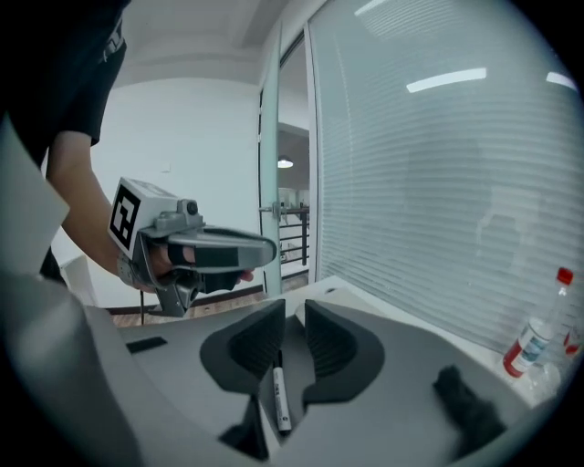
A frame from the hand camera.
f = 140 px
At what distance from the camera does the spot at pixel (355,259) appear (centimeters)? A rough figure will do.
approx. 48 cm

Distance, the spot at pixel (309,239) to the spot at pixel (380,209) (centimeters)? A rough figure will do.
approx. 35 cm

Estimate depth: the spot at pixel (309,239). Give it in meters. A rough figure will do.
approx. 0.66 m

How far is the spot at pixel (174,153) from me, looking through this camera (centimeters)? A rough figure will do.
approx. 96 cm

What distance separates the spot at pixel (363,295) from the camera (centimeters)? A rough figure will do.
approx. 39 cm

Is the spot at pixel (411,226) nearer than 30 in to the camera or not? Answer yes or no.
yes

